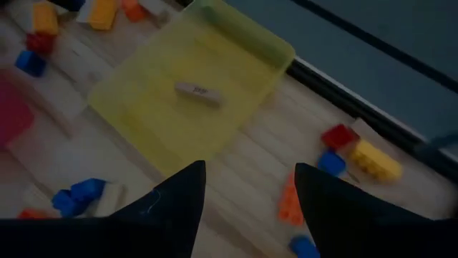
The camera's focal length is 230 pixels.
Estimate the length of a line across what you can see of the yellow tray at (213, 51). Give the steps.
Physical span ~ 26.7 cm
Edges: (132, 144), (250, 20)
Span in pixels = sqrt((250 - 132)**2 + (144 - 20)**2) = 171 px
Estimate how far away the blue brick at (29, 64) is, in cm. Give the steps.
Physical span ~ 3.4 cm
Edges: (26, 72), (36, 54)
Span in pixels = sqrt((36 - 26)**2 + (72 - 54)**2) = 21 px
Distance from the camera = focal length * physical span / span in pixels = 230 * 3.4 / 21 = 37.2 cm
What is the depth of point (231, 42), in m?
0.423
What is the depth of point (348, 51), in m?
1.403
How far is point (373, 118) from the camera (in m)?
0.361
